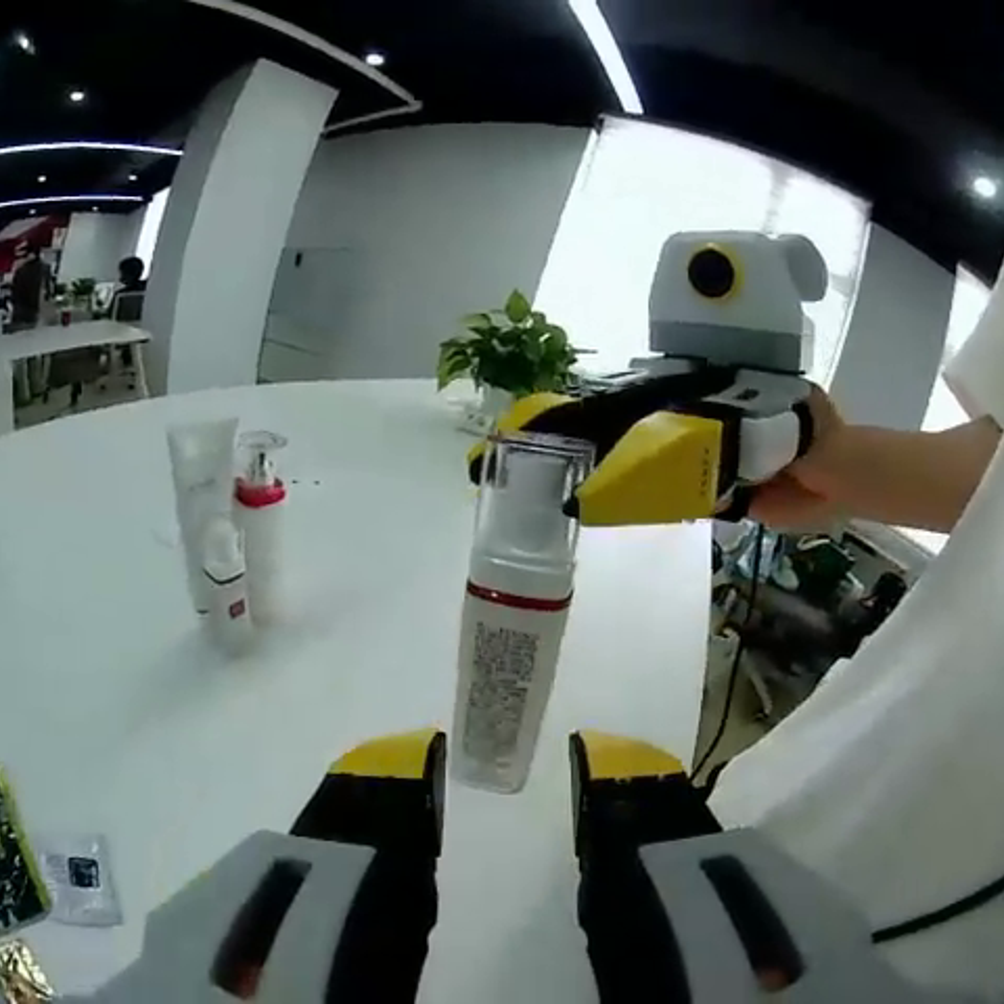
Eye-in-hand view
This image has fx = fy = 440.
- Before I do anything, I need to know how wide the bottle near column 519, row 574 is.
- The bottle near column 519, row 574: about 2.7 centimetres.
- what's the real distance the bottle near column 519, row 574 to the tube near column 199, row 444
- Roughly 26.1 centimetres.
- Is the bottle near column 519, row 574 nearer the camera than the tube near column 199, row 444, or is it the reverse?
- Looks like the bottle.
